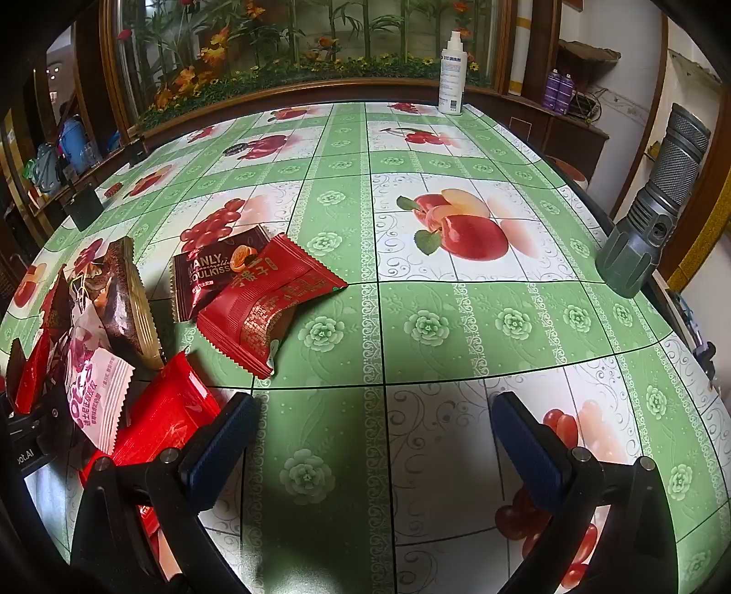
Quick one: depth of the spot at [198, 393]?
4 inches
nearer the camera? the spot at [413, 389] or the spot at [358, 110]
the spot at [413, 389]
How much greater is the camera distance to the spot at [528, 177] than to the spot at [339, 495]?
6 inches
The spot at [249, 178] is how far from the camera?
10 inches
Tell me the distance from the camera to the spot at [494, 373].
5 inches
